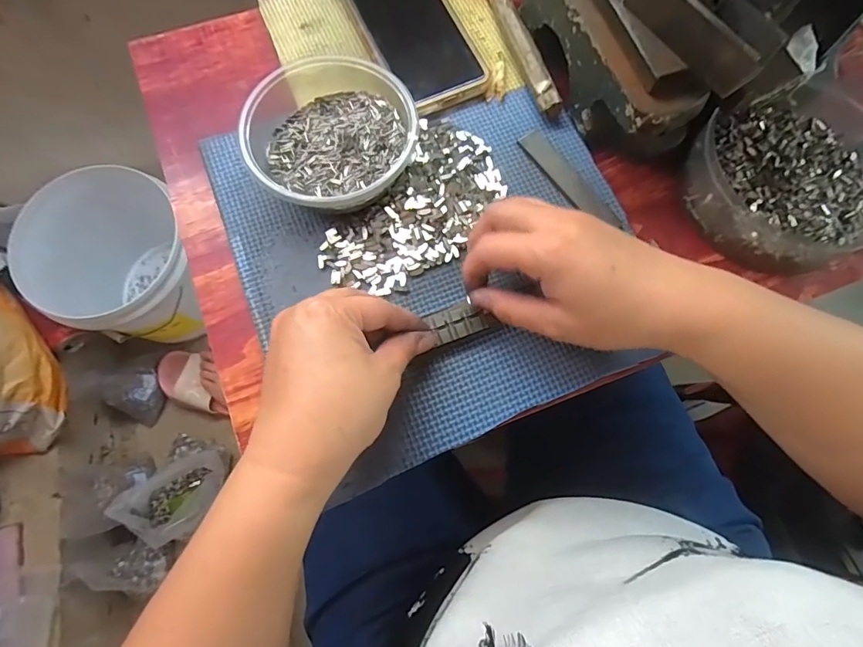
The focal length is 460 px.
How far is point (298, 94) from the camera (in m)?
0.296
